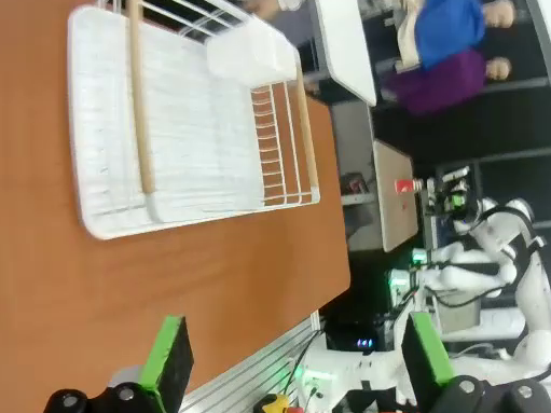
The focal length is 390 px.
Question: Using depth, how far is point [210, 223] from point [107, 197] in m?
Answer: approx. 0.213 meters

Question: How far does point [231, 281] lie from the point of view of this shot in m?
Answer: approx. 0.677 meters

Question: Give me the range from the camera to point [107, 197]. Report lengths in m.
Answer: approx. 0.464 meters

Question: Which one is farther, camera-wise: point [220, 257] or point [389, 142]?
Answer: point [389, 142]

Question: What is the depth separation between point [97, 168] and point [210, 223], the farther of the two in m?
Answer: approx. 0.190 meters

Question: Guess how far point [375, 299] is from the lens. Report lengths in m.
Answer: approx. 1.907 meters

